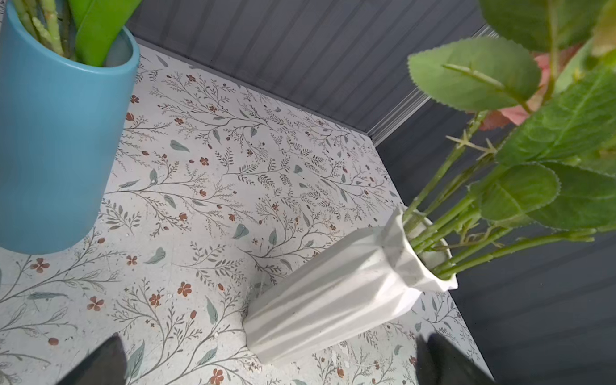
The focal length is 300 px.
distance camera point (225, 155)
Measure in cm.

51.4 cm

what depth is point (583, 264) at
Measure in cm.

66.5 cm

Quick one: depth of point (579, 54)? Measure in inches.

4.7 in

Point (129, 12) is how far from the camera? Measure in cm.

17.2 cm

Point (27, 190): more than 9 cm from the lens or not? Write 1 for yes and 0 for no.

1

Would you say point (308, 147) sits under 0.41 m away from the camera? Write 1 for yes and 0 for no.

0

